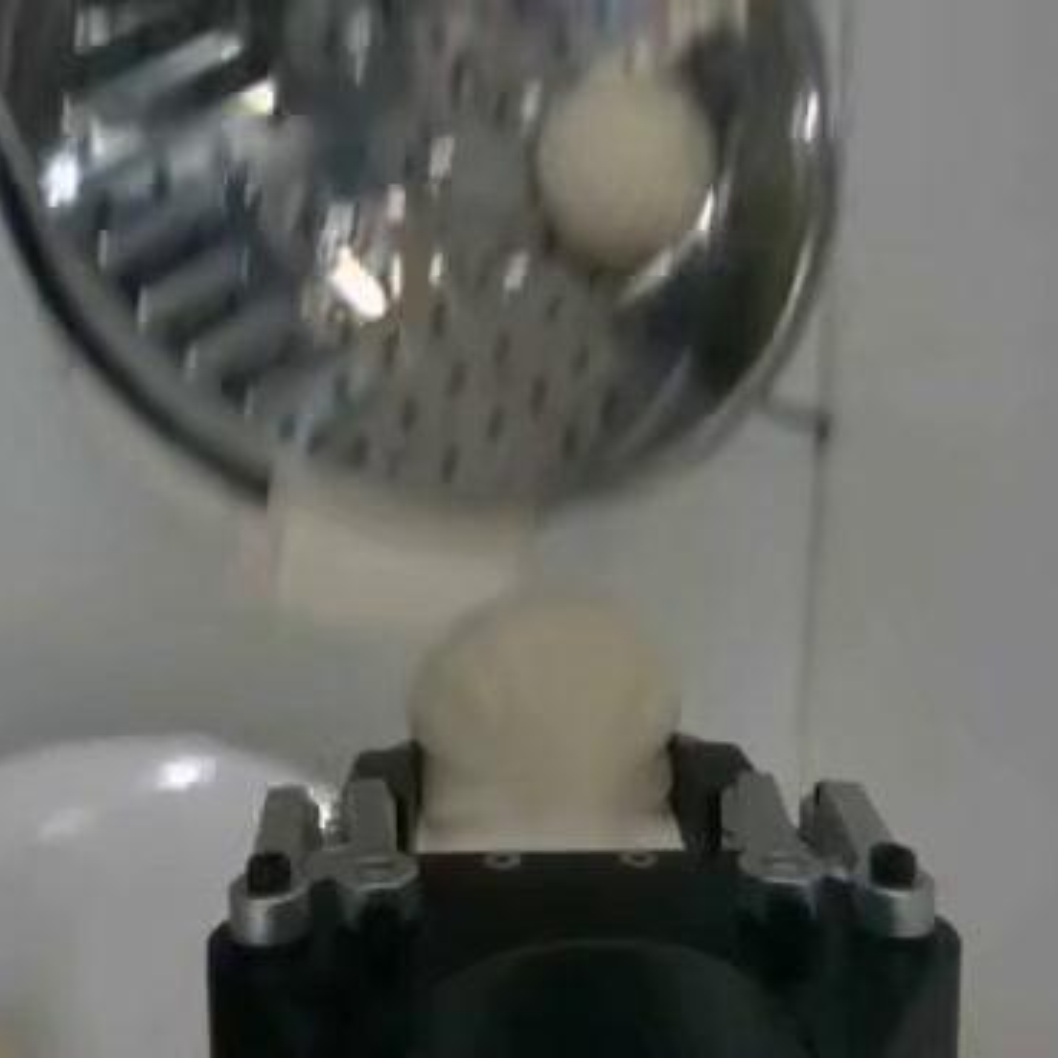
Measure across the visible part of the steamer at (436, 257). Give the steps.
Physical size ≈ 28.1 cm
Edges: (27, 257), (826, 257)
Apparent size = 826 - 27 = 799 px
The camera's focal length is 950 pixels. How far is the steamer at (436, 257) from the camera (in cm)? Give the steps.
Depth = focal length * physical size / apparent size = 950 * 28.1 / 799 = 33.4 cm
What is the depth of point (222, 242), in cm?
33.2
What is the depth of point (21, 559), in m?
0.434
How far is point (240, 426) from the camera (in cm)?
32.2
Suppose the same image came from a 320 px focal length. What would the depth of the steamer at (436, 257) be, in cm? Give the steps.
Depth = focal length * physical size / apparent size = 320 * 28.1 / 799 = 11.3 cm
